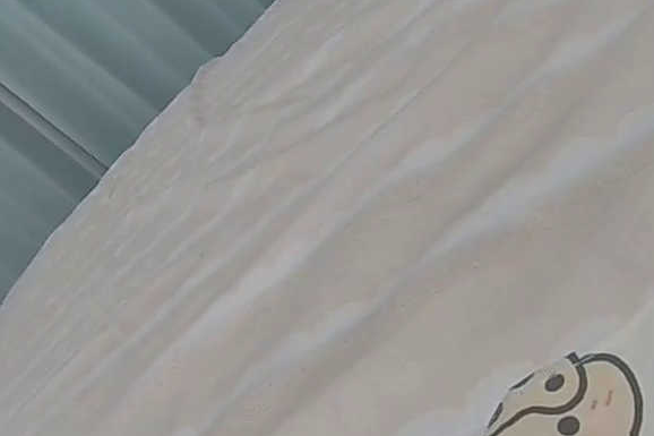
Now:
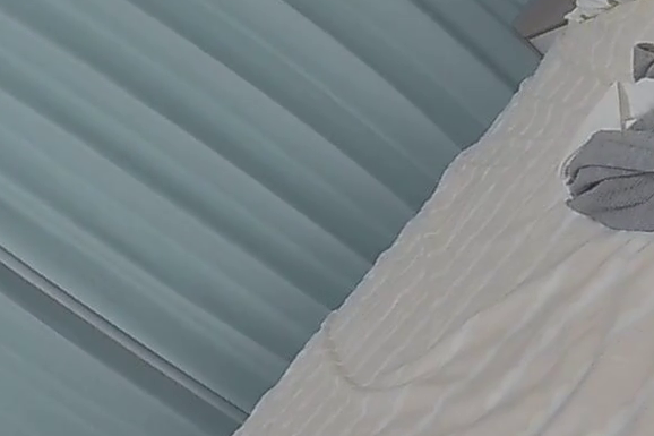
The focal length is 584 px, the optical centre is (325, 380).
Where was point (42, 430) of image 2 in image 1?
out of view
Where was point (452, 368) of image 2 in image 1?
[298, 90]
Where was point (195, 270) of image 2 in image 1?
[71, 1]
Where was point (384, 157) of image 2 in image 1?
out of view
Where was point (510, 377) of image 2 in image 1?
[355, 90]
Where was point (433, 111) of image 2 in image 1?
out of view
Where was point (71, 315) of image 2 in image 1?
out of view
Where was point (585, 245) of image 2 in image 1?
out of view
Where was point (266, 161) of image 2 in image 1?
out of view
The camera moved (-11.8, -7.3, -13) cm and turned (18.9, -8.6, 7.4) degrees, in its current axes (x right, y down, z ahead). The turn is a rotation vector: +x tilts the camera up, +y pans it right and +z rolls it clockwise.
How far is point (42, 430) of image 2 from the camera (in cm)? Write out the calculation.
In image 1: out of view, so can't triangulate
Depth by eye: about 173.2 cm
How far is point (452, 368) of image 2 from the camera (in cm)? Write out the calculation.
In image 1: (298, 90)
Lens distortion: too large to triangulate
Depth by eye: about 68.4 cm
